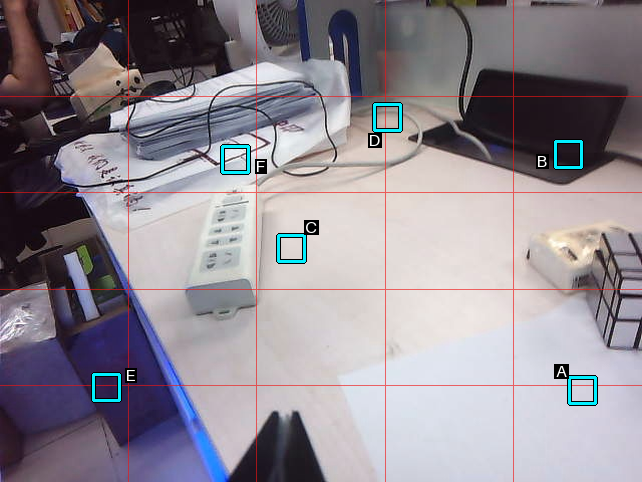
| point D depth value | 82 cm |
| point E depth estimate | 116 cm |
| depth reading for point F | 66 cm |
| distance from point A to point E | 116 cm |
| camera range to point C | 48 cm |
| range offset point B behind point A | 30 cm |
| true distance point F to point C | 24 cm |
